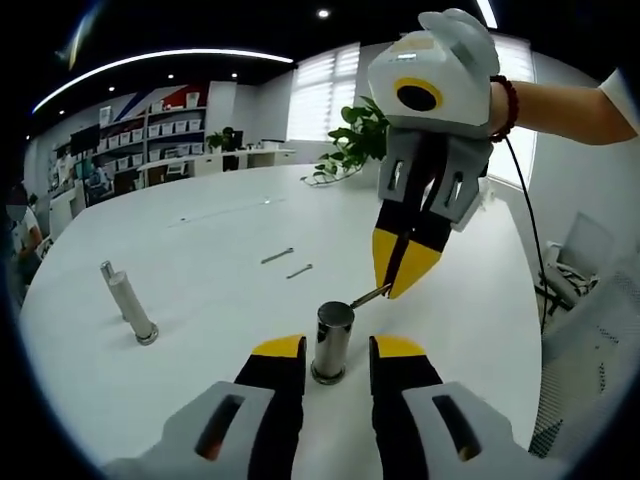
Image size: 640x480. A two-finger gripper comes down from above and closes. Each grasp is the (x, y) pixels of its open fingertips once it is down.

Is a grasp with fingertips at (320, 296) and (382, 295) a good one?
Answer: No

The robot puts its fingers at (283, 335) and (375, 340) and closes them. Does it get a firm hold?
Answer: Yes

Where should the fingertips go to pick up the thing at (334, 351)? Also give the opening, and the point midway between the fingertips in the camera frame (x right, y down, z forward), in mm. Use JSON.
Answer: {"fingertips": [[314, 326], [355, 365]], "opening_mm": 39, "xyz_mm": [-1, 63, 119]}

